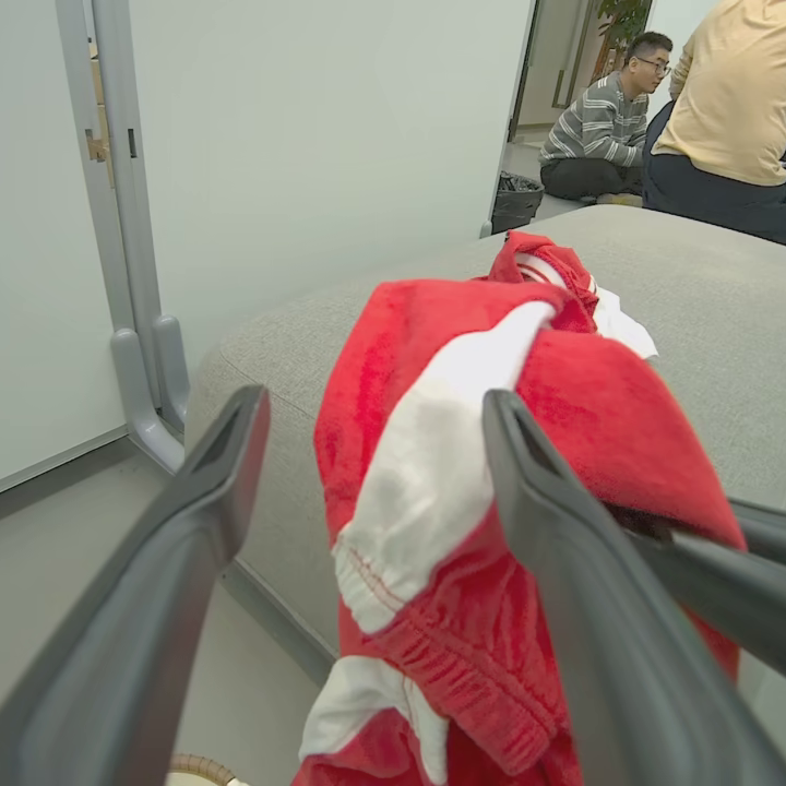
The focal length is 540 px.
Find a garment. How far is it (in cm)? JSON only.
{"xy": [764, 47], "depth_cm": 154.0}
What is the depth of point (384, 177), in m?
1.037
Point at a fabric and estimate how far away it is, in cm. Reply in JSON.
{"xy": [599, 129], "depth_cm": 240.0}
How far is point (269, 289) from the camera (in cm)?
92.6
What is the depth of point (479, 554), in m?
0.110
